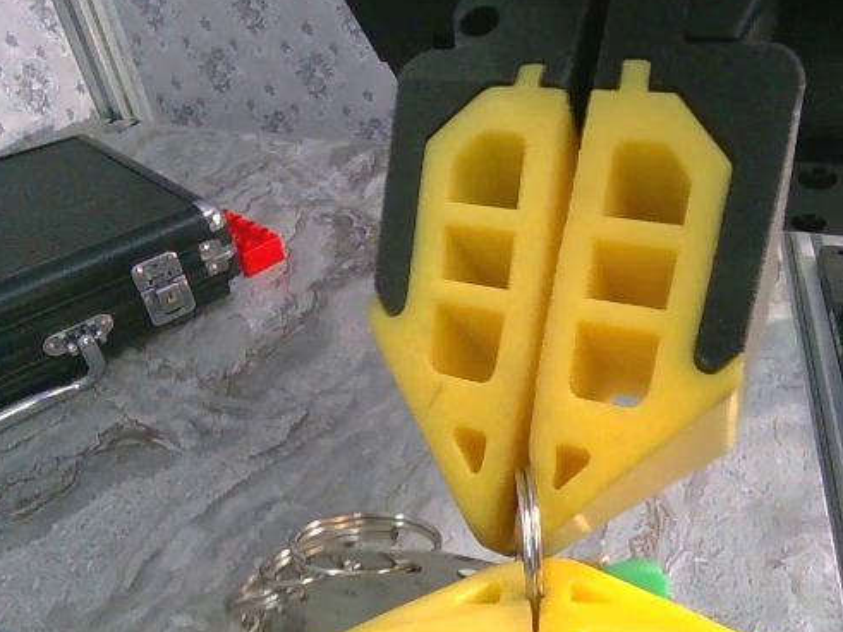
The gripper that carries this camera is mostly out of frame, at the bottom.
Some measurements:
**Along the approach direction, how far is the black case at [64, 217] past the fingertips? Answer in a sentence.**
The along-axis distance from the fingertips to the black case at [64, 217] works out to 31.9 cm.

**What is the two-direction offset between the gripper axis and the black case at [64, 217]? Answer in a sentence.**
The sideways and vertical offset from the gripper's axis to the black case at [64, 217] is 27.7 cm to the left and 2.9 cm down.

